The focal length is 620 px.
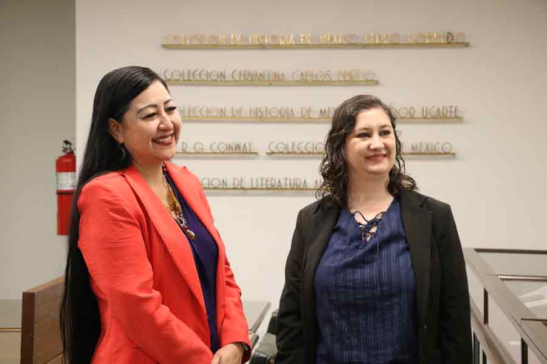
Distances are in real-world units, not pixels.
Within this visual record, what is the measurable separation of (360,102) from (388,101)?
2922mm

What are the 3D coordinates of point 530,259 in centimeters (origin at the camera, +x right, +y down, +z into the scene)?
(122, 37, 293)

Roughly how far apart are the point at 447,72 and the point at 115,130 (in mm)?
3675

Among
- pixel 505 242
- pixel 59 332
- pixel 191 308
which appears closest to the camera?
pixel 191 308

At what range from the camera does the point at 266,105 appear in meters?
5.08

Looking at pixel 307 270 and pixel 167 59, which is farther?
pixel 167 59

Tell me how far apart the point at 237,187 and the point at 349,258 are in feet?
10.4

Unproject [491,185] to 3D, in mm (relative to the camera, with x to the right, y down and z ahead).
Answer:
(1741, 32, 4945)

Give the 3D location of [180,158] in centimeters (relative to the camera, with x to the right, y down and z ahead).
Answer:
(-78, -19, 516)

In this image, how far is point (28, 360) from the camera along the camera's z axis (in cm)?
227

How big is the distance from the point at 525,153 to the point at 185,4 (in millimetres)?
3000

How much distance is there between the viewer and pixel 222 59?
201 inches

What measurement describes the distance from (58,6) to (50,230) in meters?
2.14

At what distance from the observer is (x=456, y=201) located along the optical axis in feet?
16.3

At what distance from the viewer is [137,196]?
1.82 metres

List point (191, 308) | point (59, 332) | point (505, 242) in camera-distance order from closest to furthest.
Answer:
point (191, 308) < point (59, 332) < point (505, 242)

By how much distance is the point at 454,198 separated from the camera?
16.3ft

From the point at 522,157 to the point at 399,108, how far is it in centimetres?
105

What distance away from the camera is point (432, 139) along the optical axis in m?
4.97

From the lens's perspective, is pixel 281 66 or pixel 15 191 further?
pixel 15 191

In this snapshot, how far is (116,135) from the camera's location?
185 centimetres

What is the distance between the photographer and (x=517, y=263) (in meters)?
2.83

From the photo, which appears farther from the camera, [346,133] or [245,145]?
[245,145]
